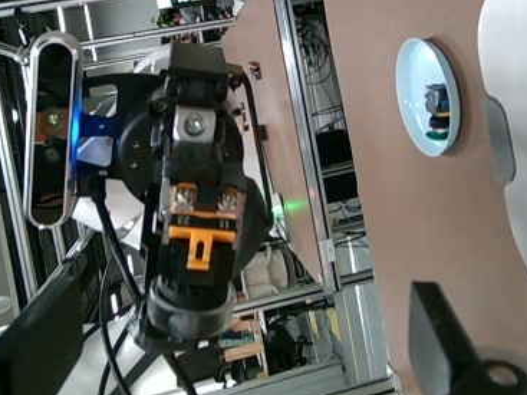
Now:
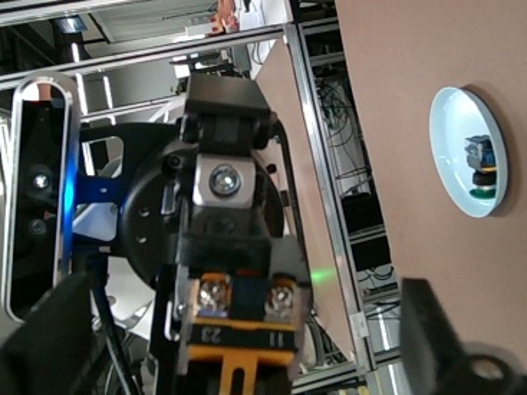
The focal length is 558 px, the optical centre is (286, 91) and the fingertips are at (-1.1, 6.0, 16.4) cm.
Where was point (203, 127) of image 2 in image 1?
[180, 85]
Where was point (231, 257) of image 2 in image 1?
[197, 173]
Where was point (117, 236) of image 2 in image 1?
[112, 162]
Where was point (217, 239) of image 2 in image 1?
[189, 162]
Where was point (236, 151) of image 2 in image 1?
[203, 104]
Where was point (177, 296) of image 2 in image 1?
[161, 204]
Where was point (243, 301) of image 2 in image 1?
[203, 200]
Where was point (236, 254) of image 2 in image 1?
[200, 172]
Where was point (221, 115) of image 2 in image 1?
[193, 78]
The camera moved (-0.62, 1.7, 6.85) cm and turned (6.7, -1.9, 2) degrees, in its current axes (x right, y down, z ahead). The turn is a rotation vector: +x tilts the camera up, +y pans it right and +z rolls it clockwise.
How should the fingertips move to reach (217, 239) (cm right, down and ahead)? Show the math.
Same point in image 1: (189, 162)
Lens distortion: small
With the camera's turn undone = (189, 162) rotated by (-6.7, 1.9, -2) degrees = (210, 232)
Parallax in x = 210 - 217 = -7 px, too small to triangulate
Estimated depth ≈ 19.4 cm
Right of the camera = (x - centre x) · depth / focal length = (217 - 286) · 19.4 / 558 = -2.4 cm
Down from the camera = (y - centre y) · depth / focal length = (239 - 91) · 19.4 / 558 = 5.1 cm
Offset = (right, down, depth) - fingertips = (-2.4, 5.1, 19.4) - (-1.1, 6.0, 16.4) = (-1.3, -0.9, 3.0) cm
Between the fingers? no
